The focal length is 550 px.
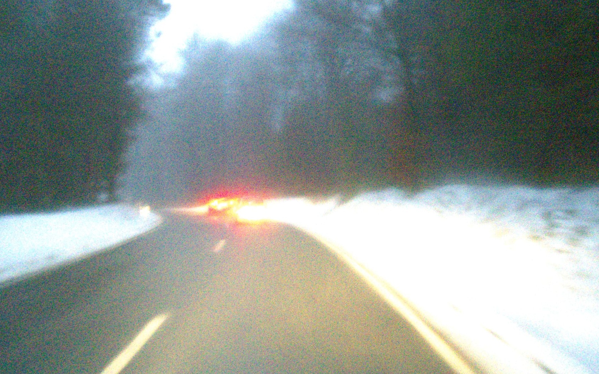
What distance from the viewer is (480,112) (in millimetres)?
19093

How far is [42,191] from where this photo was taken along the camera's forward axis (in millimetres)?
27701

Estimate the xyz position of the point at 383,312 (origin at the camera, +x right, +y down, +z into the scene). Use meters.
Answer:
(1.07, 1.52, 7.00)

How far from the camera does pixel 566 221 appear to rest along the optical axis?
9323mm

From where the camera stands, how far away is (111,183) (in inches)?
1621

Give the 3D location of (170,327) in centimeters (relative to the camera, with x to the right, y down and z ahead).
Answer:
(-146, 152, 625)

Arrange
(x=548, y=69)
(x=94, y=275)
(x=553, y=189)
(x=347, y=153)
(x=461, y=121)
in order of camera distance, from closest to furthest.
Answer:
(x=94, y=275), (x=553, y=189), (x=548, y=69), (x=461, y=121), (x=347, y=153)

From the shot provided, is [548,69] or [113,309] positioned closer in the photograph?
[113,309]

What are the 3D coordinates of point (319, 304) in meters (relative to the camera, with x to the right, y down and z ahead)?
(0.27, 1.52, 7.50)

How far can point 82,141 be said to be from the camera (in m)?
31.0

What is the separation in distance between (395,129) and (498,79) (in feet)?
23.5

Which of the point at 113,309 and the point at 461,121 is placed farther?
the point at 461,121

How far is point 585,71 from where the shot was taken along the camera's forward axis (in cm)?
1297

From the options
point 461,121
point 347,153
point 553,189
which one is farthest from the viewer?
point 347,153

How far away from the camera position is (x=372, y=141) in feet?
117

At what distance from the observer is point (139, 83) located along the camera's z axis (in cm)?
2982

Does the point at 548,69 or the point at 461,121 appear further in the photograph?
the point at 461,121

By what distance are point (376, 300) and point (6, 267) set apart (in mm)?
7258

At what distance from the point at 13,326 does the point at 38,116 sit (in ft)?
66.1

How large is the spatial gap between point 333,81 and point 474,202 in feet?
44.2

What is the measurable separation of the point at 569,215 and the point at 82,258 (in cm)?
1072

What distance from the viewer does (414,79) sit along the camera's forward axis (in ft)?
78.1

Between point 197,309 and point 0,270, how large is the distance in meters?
5.33
